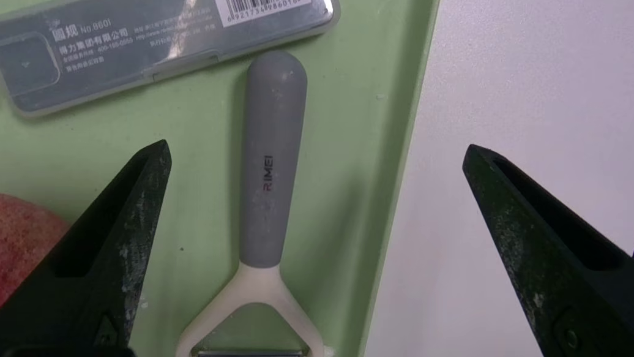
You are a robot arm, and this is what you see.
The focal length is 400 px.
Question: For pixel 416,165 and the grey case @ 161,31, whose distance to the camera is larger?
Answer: I think pixel 416,165.

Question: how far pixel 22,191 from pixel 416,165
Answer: Estimated: 16.8 centimetres.

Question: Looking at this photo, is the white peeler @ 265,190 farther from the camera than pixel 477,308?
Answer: No.

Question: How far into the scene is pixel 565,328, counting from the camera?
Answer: Roughly 8.3 centimetres.

